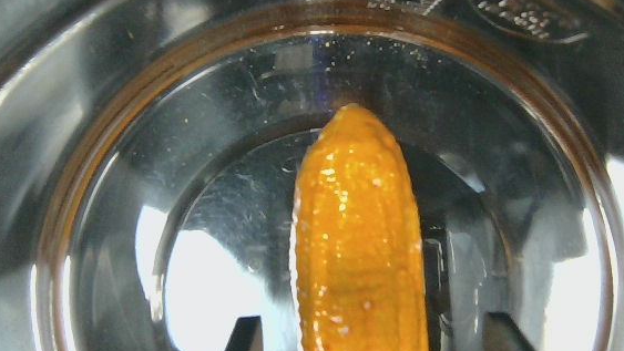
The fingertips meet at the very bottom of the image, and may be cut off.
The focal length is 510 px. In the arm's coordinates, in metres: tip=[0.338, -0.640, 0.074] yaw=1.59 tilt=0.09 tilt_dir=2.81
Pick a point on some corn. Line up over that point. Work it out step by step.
Corn: pixel (357, 265)
Where the gripper would land: (371, 341)
Error right in the picture: about -0.005 m
Error up in the picture: about 0.028 m
Picture right, in the arm's axes = (cos(yaw), sin(yaw)) = (cos(1.59), sin(1.59)) = (-0.019, 1.000)
Picture up, in the arm's axes = (-sin(yaw), cos(yaw)) = (-1.000, -0.019)
Move = error right * picture right + error up * picture up = -0.005 * (-0.019, 1.000) + 0.028 * (-1.000, -0.019) = (-0.028, -0.006) m
Goal = tip + move = (0.338, -0.640) + (-0.028, -0.006) = (0.310, -0.646) m
Distance to move = sqrt((-0.028)^2 + (-0.006)^2) = 0.029 m
Already lined up (within 0.02 m)? 0.029 >= 0.02, so no
